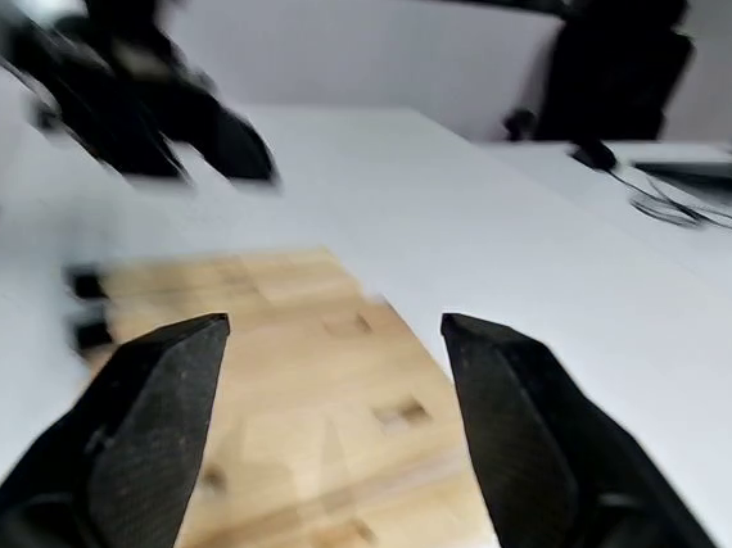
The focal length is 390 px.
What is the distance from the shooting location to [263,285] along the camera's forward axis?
0.333 m

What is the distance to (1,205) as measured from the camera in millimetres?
405

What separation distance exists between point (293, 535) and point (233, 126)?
0.696 ft

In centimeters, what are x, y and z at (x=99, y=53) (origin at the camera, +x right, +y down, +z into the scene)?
(-13.1, -10.9, 19.4)

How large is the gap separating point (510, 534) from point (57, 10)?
29.8 cm

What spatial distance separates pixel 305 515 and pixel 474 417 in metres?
0.147

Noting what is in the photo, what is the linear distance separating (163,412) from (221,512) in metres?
0.154

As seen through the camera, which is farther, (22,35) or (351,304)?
(351,304)

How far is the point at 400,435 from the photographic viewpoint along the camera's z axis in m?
0.227

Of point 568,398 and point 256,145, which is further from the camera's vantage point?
point 256,145

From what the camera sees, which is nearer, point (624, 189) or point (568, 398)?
point (568, 398)

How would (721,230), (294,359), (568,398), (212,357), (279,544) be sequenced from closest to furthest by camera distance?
1. (568,398)
2. (212,357)
3. (279,544)
4. (294,359)
5. (721,230)

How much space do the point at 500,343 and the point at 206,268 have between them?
0.321 m

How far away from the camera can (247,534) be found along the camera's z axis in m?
0.177

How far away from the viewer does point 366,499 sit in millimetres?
196

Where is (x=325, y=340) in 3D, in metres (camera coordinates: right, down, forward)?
(-0.030, 0.049, 0.283)

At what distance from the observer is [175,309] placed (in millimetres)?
296

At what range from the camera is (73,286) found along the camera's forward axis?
0.324 metres

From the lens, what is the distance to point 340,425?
22.8 cm

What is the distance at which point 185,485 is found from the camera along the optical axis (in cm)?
7.3

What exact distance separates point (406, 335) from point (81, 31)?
0.860 feet

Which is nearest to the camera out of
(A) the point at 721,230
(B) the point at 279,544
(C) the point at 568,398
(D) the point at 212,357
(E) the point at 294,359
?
(C) the point at 568,398

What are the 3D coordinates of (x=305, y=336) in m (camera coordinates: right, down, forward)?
(-0.046, 0.047, 0.286)
